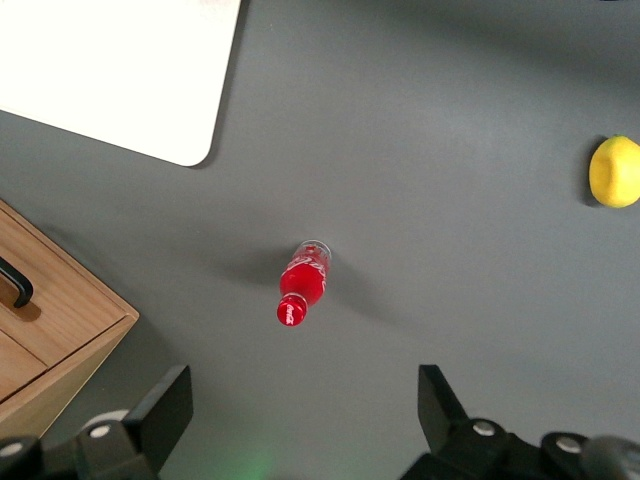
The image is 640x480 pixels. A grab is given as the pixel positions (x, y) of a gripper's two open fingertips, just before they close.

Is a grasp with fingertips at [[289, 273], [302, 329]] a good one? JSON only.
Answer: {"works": true}

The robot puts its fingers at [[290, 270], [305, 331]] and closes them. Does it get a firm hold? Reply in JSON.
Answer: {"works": true}

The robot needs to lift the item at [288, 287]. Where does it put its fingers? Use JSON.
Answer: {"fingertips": [[274, 275], [319, 325]]}

